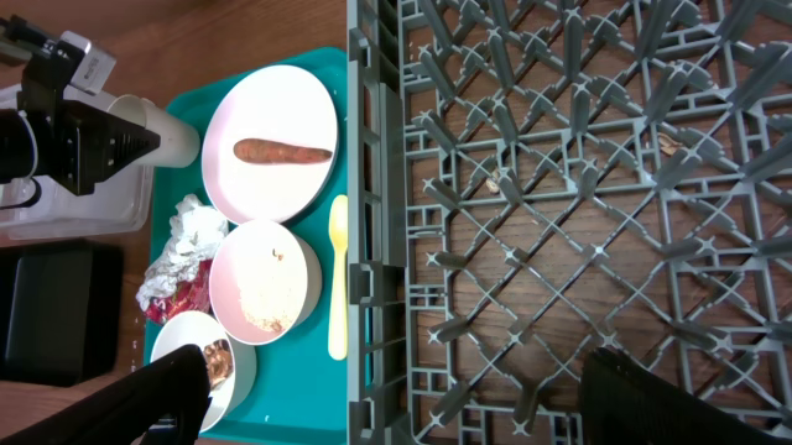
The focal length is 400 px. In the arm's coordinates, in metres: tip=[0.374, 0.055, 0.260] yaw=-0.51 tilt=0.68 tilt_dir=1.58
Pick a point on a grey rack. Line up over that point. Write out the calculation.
Grey rack: at (708, 76)
Going straight down, the gripper lands at: (509, 306)
Gap right in the picture ≈ 0.145 m
Gap up in the picture ≈ 0.168 m
Picture right, in the arm's axes = (cos(yaw), sin(yaw)) = (cos(-0.51), sin(-0.51)) = (0.873, -0.488)
Picture up, in the arm's axes = (-sin(yaw), cos(yaw)) = (0.488, 0.873)
Move = gap right × picture right + gap up × picture up = 0.145 × (0.873, -0.488) + 0.168 × (0.488, 0.873) = (0.209, 0.076) m
Goal = tip + move = (0.374, 0.055) + (0.209, 0.076) = (0.583, 0.131) m
Length of the move = √(0.209² + 0.076²) = 0.222 m
Already lined up (within 0.02 m)? 0.222 ≥ 0.02, so no
